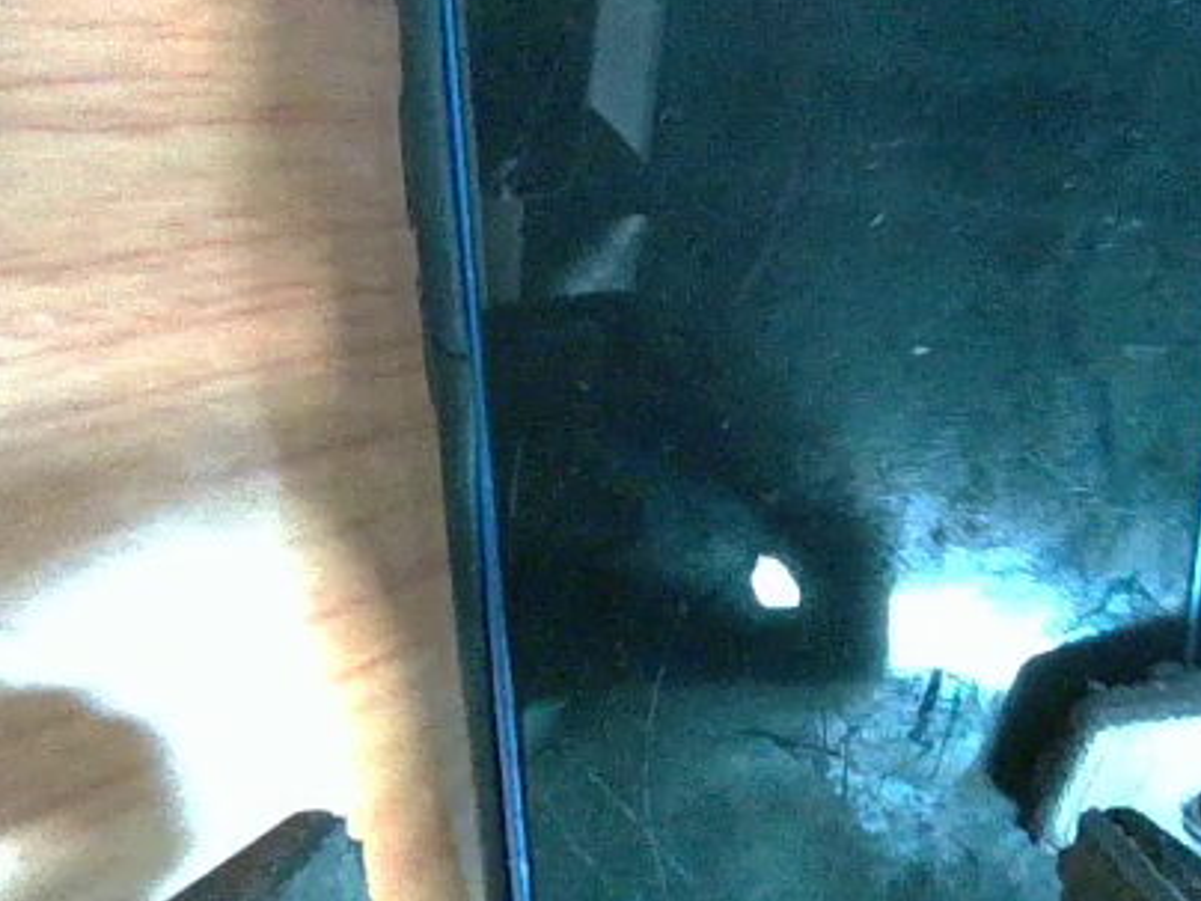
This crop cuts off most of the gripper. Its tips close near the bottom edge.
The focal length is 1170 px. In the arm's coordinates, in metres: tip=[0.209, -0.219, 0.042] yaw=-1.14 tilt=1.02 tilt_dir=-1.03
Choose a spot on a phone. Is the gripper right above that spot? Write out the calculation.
Phone: at (836, 63)
Going straight down, the gripper lands at: (539, 808)
Gap right in the picture ≈ 0.019 m
Gap up in the picture ≈ 0.064 m
Picture right, in the arm's axes = (cos(yaw), sin(yaw)) = (cos(-1.14), sin(-1.14)) = (0.418, -0.909)
Picture up, in the arm's axes = (-sin(yaw), cos(yaw)) = (0.909, 0.418)
Move = gap right × picture right + gap up × picture up = 0.019 × (0.418, -0.909) + 0.064 × (0.909, 0.418) = (0.066, 0.009) m
New position = tip + move = (0.209, -0.219) + (0.066, 0.009) = (0.275, -0.210) m
Length of the move = √(0.066² + 0.009²) = 0.067 m
Lined up (within 0.02 m)? 0.067 ≥ 0.02, so no
